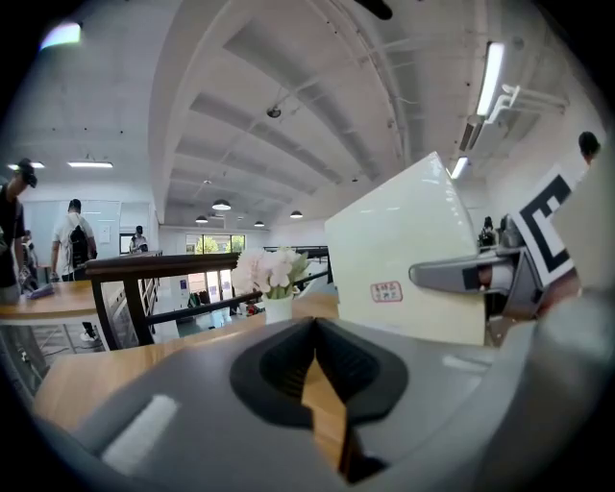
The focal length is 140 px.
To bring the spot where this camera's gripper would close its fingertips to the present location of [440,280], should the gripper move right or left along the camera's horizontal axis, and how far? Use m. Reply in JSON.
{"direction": "right", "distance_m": 0.114}

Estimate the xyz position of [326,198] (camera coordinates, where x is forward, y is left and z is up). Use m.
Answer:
(5.982, -0.669, 2.000)

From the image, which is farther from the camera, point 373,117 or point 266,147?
point 266,147

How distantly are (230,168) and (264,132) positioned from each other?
1683 millimetres

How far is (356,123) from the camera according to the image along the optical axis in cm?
256.3

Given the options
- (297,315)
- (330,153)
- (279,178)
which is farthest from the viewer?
(279,178)

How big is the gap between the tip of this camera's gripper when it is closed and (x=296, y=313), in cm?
58.0

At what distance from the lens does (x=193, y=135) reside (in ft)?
7.683

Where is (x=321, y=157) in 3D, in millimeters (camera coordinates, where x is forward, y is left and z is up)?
(4071, -337, 2732)

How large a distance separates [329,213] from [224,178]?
13.707ft

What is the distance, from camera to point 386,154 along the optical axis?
3620mm

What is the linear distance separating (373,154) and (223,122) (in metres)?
3.977

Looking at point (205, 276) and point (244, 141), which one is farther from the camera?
point (205, 276)

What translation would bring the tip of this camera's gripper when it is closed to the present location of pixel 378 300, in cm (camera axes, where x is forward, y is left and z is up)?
(7.6, -8.7, -2.4)

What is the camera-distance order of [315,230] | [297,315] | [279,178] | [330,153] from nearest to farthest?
[297,315] → [330,153] → [279,178] → [315,230]

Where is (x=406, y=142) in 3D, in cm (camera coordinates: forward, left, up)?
(272.9, -236.9, 252.8)

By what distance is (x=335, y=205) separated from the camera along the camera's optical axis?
5.805 m

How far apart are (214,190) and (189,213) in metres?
1.834

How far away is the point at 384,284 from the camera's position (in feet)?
0.585

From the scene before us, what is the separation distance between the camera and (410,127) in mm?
2358

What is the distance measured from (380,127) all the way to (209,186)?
5497 mm

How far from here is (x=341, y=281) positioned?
0.810 ft

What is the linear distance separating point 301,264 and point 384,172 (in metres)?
5.942

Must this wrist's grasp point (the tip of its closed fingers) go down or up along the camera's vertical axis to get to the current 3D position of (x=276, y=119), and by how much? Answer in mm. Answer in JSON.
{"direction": "up", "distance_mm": 2740}

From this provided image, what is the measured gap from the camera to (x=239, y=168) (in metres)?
3.752

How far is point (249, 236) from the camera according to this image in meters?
6.703
